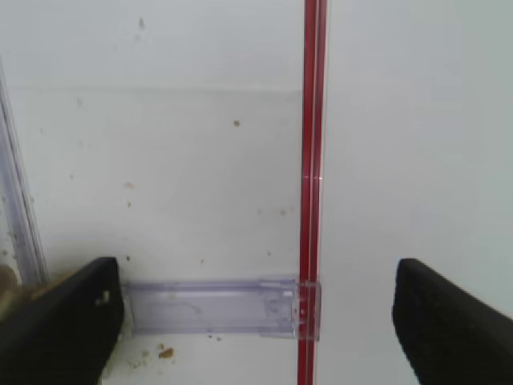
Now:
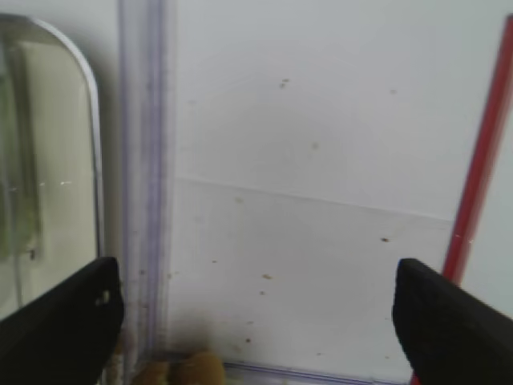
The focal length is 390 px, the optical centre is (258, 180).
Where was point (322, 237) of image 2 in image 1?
[173, 134]
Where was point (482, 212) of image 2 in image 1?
[327, 79]
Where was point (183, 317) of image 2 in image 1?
[56, 242]
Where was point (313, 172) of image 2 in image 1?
[143, 62]
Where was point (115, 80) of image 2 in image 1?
out of view
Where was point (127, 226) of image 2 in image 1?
out of view
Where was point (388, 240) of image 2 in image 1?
[239, 122]
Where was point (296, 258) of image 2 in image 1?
[153, 161]
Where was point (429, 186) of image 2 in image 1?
[266, 59]
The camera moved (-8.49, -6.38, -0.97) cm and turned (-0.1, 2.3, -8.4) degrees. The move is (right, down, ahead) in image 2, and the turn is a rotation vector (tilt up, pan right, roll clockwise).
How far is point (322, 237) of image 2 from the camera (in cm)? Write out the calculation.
In image 1: (173, 134)
Lens distortion: small
Without the rotation = (173, 134) rotated by (0.1, -2.3, 8.4) degrees = (164, 120)
Parallax in x = 164 - 322 = -158 px
Pixels from centre = 164 - 258 = -94 px
Depth = (focal length * move right - pixels from centre * move ahead) / parallax = (390 * (-8.49) - (-94) * (-0.97)) / (-158) = (-3311.1 - 91.18) / (-158) = -3402.28 / (-158) = 21.5 cm
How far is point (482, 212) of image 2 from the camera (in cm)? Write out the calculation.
In image 1: (327, 79)
Lens distortion: small
Without the rotation = (327, 79) rotated by (0.1, -2.3, 8.4) degrees = (325, 89)
Parallax in x = 325 - 482 = -157 px
Pixels from centre = 325 - 258 = 67 px
Depth = (focal length * move right - pixels from centre * move ahead) / parallax = (390 * (-8.49) - 67 * (-0.97)) / (-157) = (-3311.1 - (-64.99)) / (-157) = -3246.11 / (-157) = 20.7 cm
